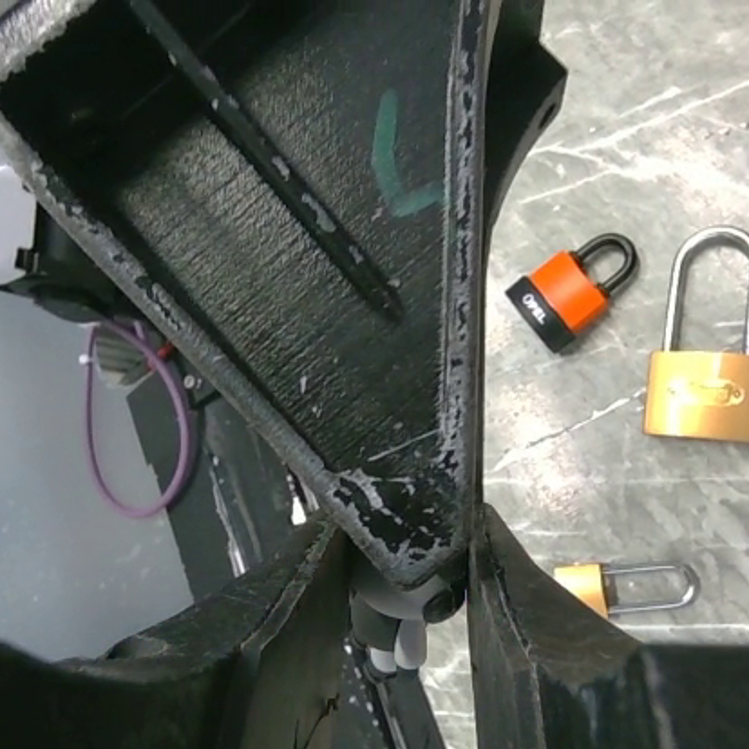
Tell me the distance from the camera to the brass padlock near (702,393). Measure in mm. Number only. 366
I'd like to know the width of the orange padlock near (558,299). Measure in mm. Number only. 41
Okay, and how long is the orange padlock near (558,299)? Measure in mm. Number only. 72
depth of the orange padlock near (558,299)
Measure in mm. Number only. 402
